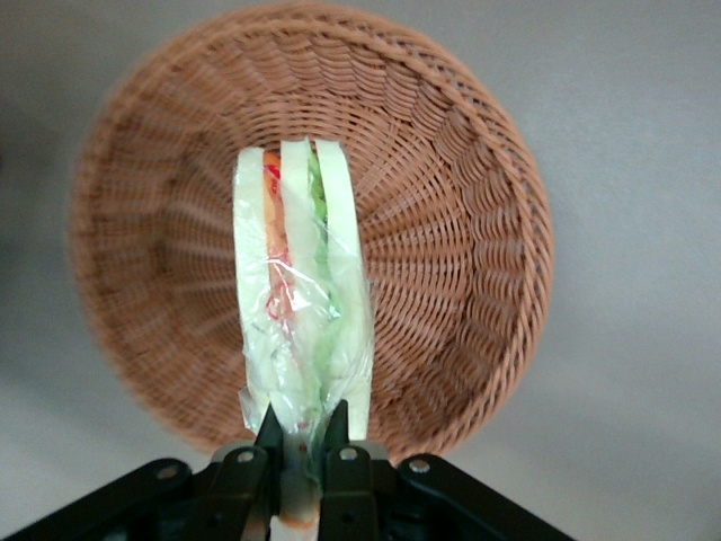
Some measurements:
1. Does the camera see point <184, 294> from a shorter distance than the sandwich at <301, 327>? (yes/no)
No.
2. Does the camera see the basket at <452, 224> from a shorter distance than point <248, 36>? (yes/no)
No.
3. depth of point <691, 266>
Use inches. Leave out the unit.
11.2
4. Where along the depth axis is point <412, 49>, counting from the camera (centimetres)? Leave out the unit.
21.9
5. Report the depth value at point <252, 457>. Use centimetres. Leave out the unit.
11.5
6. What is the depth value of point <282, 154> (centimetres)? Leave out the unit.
17.8
